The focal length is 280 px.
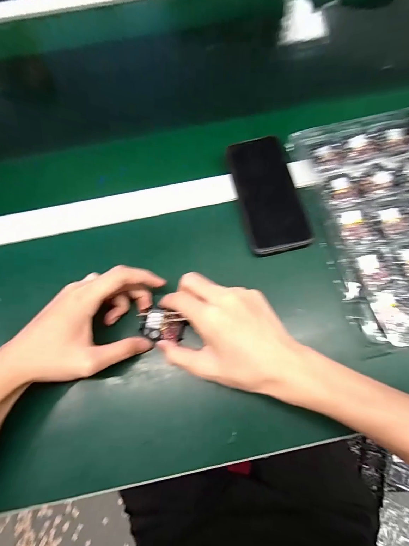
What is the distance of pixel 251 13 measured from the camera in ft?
2.38

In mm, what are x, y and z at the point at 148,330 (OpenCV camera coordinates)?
(-62, 66, 312)

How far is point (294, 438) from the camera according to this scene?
300mm

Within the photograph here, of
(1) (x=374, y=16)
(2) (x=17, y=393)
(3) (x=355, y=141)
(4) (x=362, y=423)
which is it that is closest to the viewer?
(4) (x=362, y=423)

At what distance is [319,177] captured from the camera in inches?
14.50

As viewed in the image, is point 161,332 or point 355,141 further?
point 355,141

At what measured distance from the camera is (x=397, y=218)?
1.131ft

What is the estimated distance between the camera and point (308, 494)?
404 mm

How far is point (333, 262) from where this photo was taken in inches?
13.25

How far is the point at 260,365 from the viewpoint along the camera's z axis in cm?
24.3

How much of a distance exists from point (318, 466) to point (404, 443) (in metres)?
0.26

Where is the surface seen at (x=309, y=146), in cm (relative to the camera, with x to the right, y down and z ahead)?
(13.5, -15.8, 37.5)

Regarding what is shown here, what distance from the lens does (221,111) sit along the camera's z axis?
877mm

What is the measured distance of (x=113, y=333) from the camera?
326 mm

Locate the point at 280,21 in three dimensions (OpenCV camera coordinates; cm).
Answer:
(18.1, -58.9, 72.8)

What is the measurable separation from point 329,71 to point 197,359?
86.1cm

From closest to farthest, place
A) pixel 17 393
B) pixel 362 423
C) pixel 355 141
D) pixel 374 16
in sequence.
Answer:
1. pixel 362 423
2. pixel 17 393
3. pixel 355 141
4. pixel 374 16

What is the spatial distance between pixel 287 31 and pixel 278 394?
0.86 meters

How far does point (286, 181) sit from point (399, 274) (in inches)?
6.86

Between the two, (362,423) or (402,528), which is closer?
(362,423)

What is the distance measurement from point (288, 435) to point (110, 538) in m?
0.94

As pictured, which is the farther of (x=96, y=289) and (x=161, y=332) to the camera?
(x=161, y=332)

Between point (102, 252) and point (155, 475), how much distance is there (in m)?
0.28
